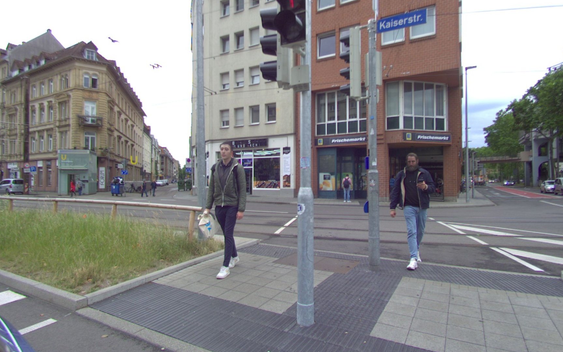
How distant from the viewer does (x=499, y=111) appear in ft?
265

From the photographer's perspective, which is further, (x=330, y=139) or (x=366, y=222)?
(x=330, y=139)

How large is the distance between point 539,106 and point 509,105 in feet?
11.7

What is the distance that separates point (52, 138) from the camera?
3919 cm

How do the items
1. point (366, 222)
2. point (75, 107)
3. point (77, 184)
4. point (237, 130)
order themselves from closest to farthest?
point (366, 222), point (237, 130), point (77, 184), point (75, 107)

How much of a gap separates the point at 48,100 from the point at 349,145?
3970 cm

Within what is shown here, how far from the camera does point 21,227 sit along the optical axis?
617 centimetres

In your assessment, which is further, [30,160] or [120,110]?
[120,110]

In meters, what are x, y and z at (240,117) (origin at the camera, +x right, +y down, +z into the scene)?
(-3.22, -4.51, 25.39)

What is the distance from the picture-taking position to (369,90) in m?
5.18

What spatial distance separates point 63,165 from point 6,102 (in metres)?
24.9

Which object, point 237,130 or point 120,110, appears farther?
point 120,110

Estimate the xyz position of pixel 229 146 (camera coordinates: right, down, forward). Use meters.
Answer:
(-0.75, -0.42, 4.68)

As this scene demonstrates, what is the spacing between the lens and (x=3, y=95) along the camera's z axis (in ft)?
154

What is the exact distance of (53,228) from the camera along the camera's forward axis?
6.03m

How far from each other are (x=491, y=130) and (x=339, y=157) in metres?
76.6

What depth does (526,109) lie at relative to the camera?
5237cm

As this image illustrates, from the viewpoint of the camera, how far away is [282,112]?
23.3 meters

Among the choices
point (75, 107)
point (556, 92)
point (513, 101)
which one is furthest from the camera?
point (513, 101)

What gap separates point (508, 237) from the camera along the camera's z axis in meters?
8.08

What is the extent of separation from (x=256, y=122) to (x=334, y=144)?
7312mm

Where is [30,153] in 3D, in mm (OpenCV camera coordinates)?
(-33790, -2962, 42036)

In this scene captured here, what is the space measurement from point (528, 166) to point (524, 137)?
9498mm
